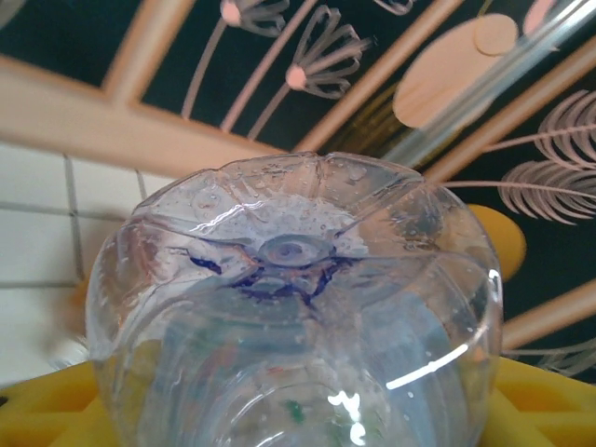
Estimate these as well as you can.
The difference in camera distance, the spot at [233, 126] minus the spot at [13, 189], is seventeen centimetres.
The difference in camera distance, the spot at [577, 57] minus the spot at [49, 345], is thirty-one centimetres.
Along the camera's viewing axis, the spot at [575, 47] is sixty-seven centimetres out.
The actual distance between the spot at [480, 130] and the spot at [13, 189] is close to eighty-one centimetres.
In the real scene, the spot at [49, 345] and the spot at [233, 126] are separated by thirty-nine centimetres, point to point.
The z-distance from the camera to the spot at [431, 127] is eighty-two centimetres.
